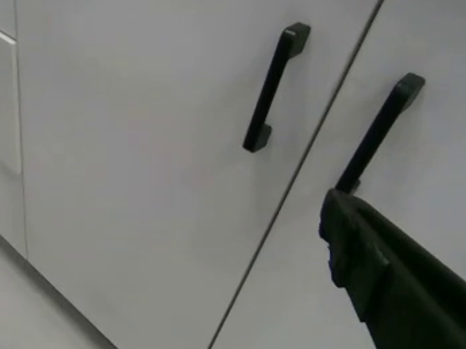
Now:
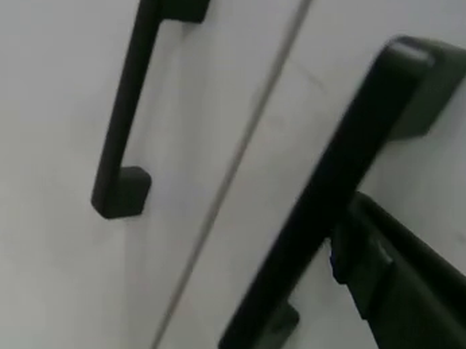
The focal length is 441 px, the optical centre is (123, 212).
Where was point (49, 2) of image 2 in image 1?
[192, 39]
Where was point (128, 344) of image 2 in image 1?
[263, 214]
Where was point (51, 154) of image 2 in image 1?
[198, 123]
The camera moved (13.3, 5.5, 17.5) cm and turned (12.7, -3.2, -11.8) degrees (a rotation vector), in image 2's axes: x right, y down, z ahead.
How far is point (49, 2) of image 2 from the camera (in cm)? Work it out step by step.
Match in image 1: (192, 39)
Lens distortion: small
Corrected for the turn = (192, 39) rotated by (-12.7, 3.2, 11.8) degrees = (236, 161)
Parallax in x = 236 - 49 = 187 px
Pixels from centre = 236 - 123 = 113 px
Depth = (focal length * move right - pixels from centre * move ahead) / parallax = (441 * 13.3 - 113 * 17.5) / 187 = (5865.3 - 1977.5) / 187 = 3887.8 / 187 = 20.8 cm
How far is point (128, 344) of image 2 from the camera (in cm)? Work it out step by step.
Match in image 1: (263, 214)
Lens distortion: small
Corrected for the turn = (263, 214) rotated by (-12.7, 3.2, 11.8) degrees = (282, 347)
Parallax in x = 282 - 128 = 154 px
Pixels from centre = 282 - 123 = 159 px
Depth = (focal length * move right - pixels from centre * move ahead) / parallax = (441 * 13.3 - 159 * 17.5) / 154 = (5865.3 - 2782.5) / 154 = 3082.8 / 154 = 20.0 cm
